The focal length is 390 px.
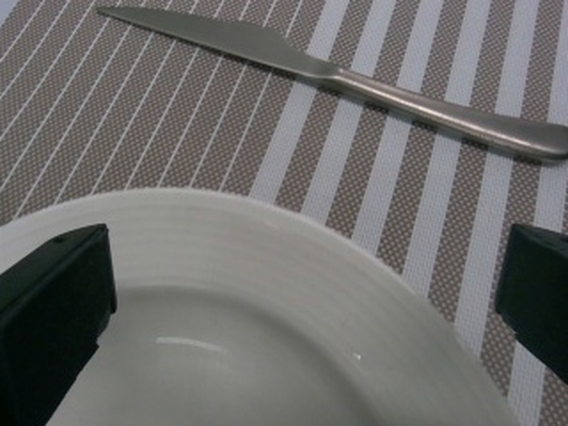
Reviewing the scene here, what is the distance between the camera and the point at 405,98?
0.171 meters

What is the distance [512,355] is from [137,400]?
5.20 inches

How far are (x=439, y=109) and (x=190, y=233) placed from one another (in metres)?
0.120

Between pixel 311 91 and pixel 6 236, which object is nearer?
pixel 6 236

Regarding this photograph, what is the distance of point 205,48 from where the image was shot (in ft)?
0.610

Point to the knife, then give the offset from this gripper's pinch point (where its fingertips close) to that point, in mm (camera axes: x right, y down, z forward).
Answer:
(354, 80), offset (27, -66, 62)

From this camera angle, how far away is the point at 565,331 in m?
0.075

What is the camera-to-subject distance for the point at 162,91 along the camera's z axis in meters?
0.177

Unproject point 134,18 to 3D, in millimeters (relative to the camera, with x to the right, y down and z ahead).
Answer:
(-76, -98, 190)

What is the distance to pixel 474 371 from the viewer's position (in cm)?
10.8

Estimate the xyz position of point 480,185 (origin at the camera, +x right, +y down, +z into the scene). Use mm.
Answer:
(82, -12, 164)

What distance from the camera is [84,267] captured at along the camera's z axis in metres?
0.074

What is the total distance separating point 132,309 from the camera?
124mm

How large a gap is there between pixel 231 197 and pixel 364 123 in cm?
8.0

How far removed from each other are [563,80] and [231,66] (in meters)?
0.155

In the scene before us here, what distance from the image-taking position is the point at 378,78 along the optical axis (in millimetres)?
181

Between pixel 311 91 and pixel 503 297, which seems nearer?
pixel 503 297

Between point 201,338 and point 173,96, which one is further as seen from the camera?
point 173,96
